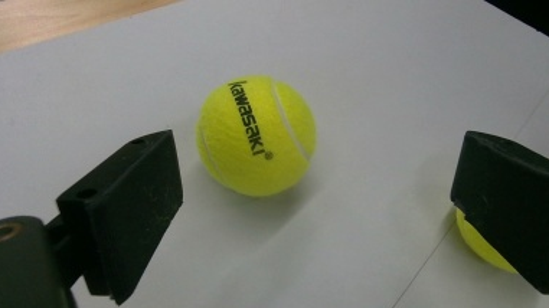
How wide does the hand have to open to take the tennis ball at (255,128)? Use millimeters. 60
